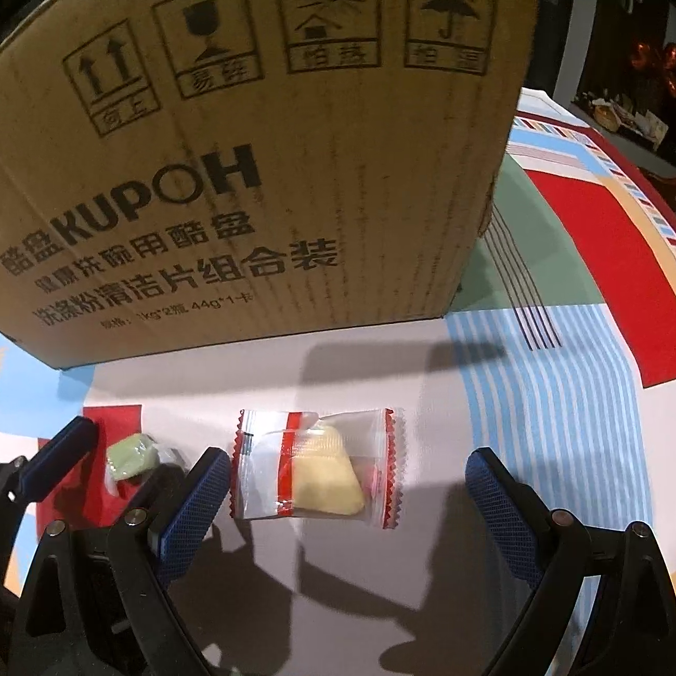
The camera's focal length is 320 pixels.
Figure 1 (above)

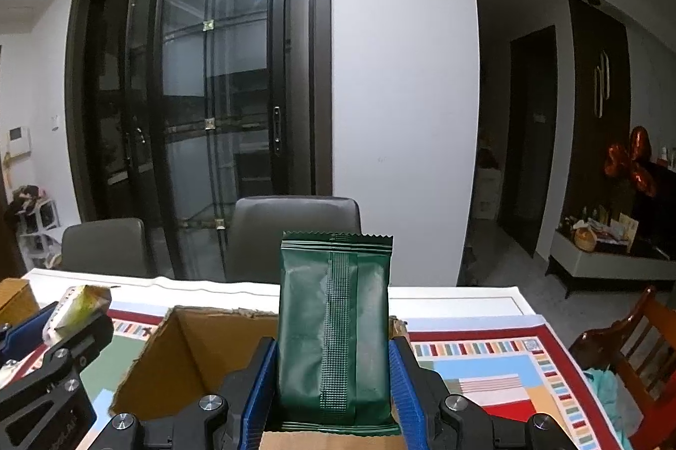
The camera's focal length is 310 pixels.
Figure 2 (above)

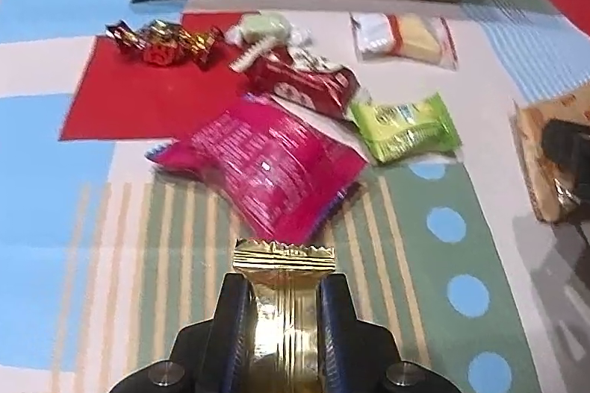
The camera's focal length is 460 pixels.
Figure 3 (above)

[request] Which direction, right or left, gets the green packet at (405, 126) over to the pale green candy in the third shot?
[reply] left
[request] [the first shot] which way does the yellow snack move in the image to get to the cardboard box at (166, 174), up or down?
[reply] up
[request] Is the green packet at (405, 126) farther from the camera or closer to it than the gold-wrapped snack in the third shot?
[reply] farther
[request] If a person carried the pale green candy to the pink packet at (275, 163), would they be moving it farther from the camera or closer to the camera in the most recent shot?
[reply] closer
